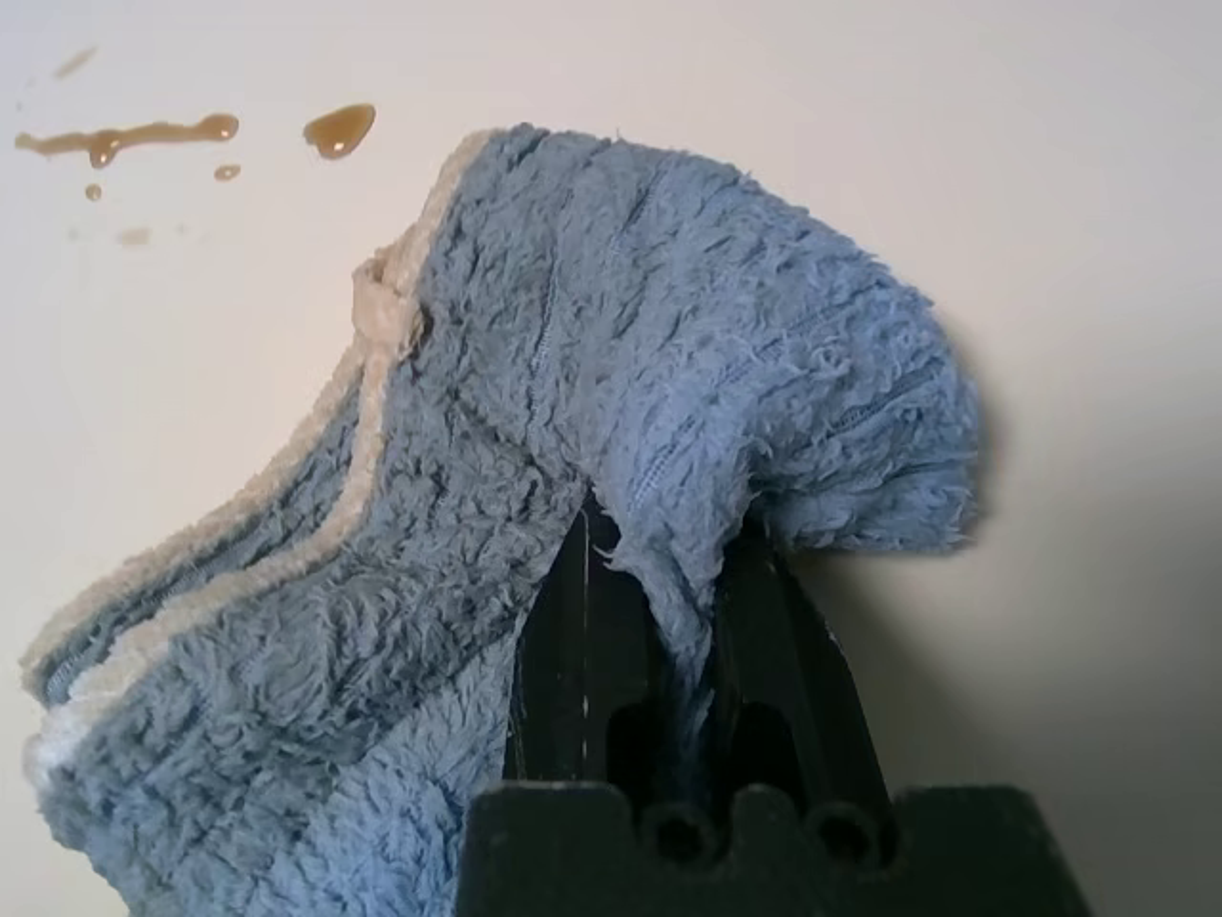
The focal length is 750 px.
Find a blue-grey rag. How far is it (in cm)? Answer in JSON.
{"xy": [709, 344], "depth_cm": 9.9}
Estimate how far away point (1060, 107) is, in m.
0.123
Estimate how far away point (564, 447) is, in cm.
11.8
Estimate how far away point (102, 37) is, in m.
0.219
